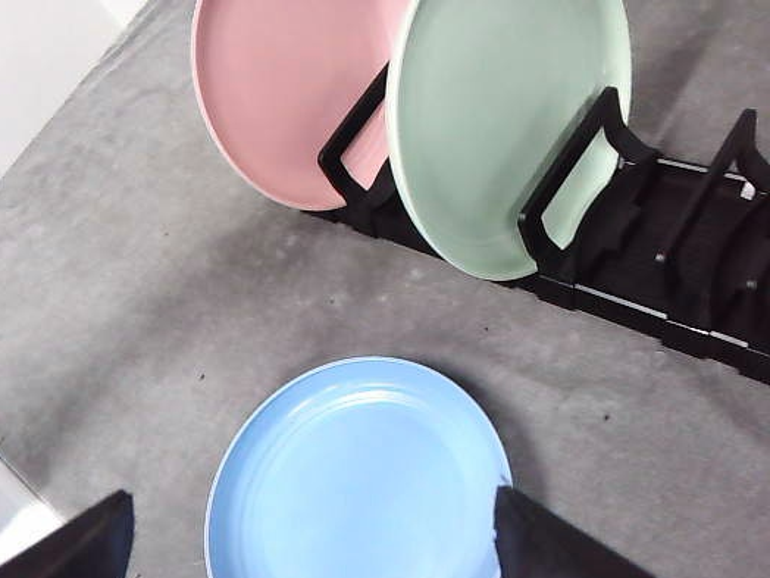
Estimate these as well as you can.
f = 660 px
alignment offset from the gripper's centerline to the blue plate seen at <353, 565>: Right by 2.5 centimeters / down by 19.4 centimeters.
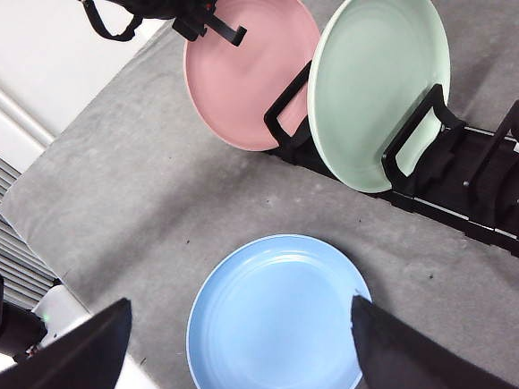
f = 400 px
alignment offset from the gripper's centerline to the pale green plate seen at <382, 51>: Right by 14.3 centimeters / up by 7.6 centimeters.
